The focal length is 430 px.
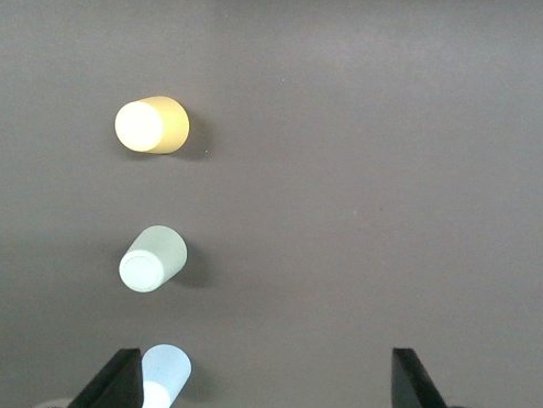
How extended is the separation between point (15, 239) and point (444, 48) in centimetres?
64.1

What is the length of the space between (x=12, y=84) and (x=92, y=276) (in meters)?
0.279

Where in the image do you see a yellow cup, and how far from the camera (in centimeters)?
[152,124], 49.1 centimeters

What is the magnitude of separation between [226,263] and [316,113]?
0.242 meters

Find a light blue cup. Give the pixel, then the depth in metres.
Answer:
(165, 381), 0.568 metres

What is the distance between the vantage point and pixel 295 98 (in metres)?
0.559

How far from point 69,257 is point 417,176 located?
1.651 feet

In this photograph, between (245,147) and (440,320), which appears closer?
(245,147)

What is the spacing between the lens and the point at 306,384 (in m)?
0.644

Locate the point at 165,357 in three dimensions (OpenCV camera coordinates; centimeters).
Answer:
(-15.2, 22.2, 61.2)

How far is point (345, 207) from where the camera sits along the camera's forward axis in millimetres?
586

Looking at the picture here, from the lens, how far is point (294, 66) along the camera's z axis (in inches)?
21.69

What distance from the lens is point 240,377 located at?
0.646 m

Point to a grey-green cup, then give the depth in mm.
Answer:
(153, 258), 513 mm

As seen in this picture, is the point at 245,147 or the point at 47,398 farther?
the point at 47,398

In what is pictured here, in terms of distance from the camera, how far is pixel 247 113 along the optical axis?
0.566 meters

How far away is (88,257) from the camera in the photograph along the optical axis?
2.020ft

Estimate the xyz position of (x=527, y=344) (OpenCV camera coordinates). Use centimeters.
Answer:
(38.6, 21.3, 61.9)

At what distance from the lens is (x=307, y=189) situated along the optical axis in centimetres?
58.4

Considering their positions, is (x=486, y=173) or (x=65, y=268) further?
(x=65, y=268)
